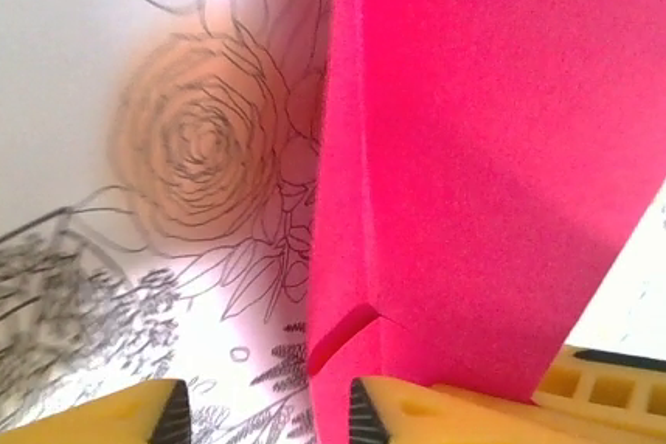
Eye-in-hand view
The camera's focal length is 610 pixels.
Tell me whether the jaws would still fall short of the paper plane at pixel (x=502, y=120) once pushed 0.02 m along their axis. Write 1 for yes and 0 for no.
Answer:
1
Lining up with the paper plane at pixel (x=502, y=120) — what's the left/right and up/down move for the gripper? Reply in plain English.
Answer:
0.042 m to the right and 0.035 m up in the end effector's frame.
